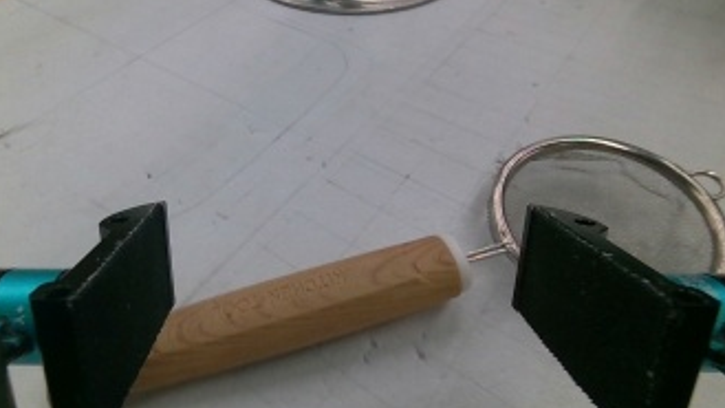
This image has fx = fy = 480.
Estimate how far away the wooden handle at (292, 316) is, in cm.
13.7
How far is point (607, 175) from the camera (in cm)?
18.8
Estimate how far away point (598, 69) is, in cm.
23.4
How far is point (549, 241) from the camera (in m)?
0.090
